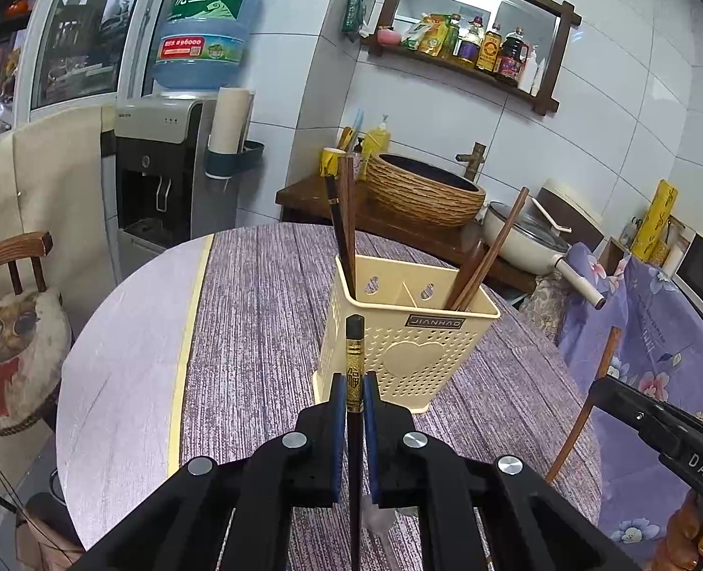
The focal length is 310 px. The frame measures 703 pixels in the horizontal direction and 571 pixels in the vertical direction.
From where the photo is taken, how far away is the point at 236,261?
479mm

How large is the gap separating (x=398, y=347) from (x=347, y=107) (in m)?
1.120

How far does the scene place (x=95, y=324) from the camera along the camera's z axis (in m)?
0.291

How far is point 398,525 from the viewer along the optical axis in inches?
8.19

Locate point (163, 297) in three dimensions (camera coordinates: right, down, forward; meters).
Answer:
(-0.261, 0.013, 0.368)

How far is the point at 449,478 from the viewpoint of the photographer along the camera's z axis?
0.193ft

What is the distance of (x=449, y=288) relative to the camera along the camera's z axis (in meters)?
0.301

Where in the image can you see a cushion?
[9, 328]

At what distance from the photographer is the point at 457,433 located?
30.9 cm

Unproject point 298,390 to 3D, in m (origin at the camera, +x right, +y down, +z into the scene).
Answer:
(-0.058, 0.113, 0.313)

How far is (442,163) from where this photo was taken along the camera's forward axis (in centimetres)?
109.0

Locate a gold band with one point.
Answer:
(354, 357)

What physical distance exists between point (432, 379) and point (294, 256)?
34.1cm

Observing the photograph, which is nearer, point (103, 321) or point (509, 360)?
point (103, 321)

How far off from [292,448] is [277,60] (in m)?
0.949

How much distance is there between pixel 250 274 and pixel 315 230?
22.4cm

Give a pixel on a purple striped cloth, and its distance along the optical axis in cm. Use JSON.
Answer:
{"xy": [254, 318], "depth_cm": 38.6}

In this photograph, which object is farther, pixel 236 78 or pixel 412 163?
pixel 412 163

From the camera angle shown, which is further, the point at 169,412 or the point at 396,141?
the point at 396,141

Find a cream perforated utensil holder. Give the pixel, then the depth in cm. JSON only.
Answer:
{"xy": [414, 348], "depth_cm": 24.7}

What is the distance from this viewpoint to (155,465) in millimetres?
195

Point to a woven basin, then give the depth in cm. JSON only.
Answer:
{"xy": [424, 193], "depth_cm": 76.2}
